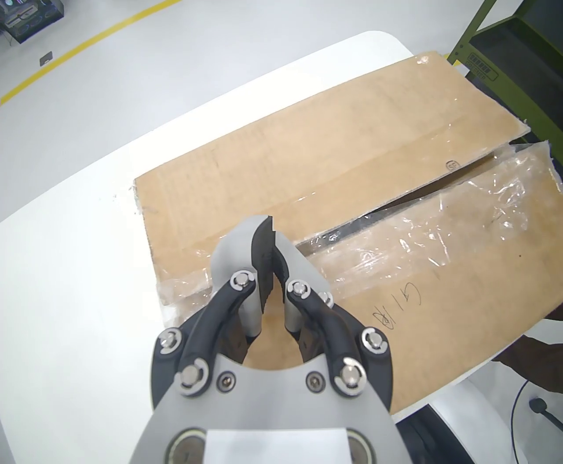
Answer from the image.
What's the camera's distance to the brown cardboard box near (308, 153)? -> Approximately 175 mm.
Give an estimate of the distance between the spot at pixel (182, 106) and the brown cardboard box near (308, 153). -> Approximately 1261 mm.
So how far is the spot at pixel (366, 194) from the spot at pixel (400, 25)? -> Approximately 1789 mm.
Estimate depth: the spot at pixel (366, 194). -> Approximately 159 mm.
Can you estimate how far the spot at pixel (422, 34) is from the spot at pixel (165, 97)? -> Approximately 1603 mm.
